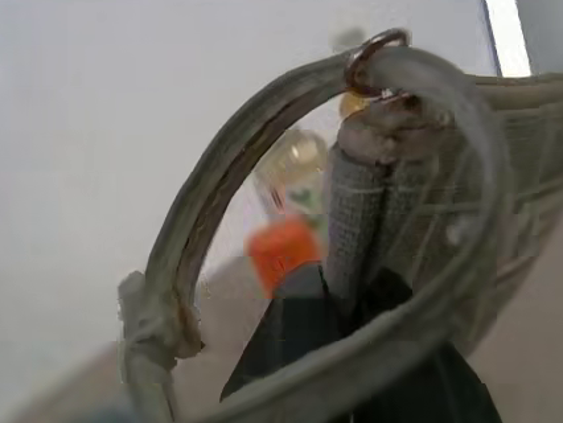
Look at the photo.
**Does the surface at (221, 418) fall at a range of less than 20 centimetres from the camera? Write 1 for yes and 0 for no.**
1

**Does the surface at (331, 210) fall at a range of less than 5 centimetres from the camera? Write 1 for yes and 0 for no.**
0

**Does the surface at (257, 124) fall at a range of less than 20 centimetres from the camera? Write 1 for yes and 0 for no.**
1

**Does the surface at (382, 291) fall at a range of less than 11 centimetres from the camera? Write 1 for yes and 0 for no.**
1

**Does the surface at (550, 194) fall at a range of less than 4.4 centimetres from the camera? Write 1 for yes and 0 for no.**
0

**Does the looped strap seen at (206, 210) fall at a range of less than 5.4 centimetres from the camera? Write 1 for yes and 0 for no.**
0

